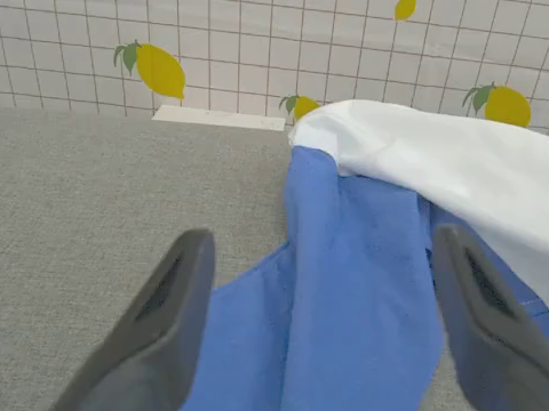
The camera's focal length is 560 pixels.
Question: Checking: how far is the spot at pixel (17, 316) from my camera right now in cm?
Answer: Approx. 26.0cm

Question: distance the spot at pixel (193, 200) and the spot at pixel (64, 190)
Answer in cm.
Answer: Approx. 8.0cm

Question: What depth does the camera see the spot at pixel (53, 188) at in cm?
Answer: Approx. 35.1cm

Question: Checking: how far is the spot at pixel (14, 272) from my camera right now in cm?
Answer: Approx. 28.4cm

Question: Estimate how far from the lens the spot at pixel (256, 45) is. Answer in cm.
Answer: Approx. 90.3cm

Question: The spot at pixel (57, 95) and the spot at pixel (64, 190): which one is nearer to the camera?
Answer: The spot at pixel (64, 190)

